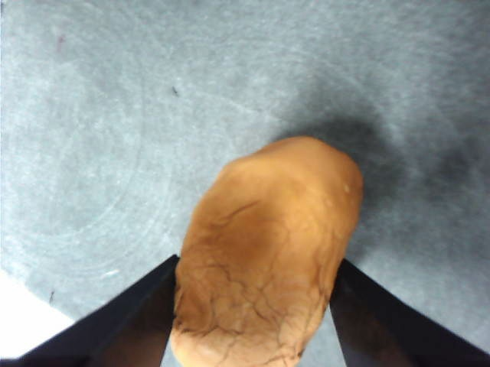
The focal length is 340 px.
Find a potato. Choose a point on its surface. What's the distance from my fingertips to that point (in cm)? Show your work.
Where the fingertips would meet: pixel (253, 265), depth ≈ 12.3 cm
Potato: pixel (272, 225), depth ≈ 9.4 cm
Forward = object depth − fingertip depth = 9.4 − 12.3 = -2.9 cm
Right of the fingertips ≈ 0.5 cm
Down from the fingertips ≈ -1.8 cm
Distance = √(forward² + right² + down²) = √((-2.9)² + 0.5² + (-1.8)²) = 3.4 cm
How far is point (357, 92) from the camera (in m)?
0.124
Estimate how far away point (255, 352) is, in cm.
9.1
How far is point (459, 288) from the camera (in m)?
0.124
